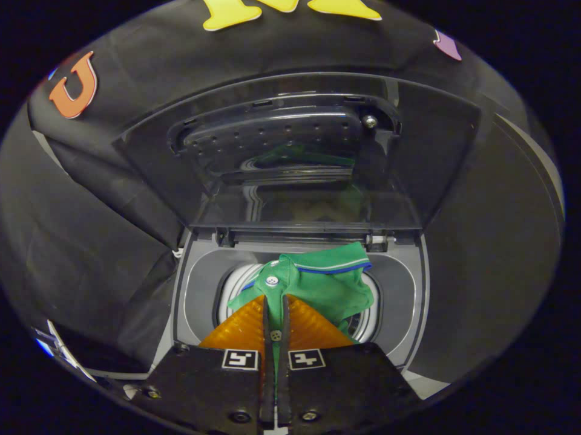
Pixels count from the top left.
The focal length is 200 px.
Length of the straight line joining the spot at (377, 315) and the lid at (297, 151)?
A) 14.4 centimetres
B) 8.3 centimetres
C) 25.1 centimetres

C) 25.1 centimetres

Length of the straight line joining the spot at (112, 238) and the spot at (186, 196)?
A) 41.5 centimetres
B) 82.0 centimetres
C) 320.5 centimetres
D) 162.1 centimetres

B) 82.0 centimetres

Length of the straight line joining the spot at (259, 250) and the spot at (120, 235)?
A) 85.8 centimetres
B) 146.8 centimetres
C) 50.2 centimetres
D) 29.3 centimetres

A) 85.8 centimetres

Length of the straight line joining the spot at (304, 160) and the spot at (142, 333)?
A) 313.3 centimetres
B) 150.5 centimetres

B) 150.5 centimetres

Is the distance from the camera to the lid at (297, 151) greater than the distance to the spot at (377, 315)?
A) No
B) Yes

A) No

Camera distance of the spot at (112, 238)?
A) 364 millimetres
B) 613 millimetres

B) 613 millimetres

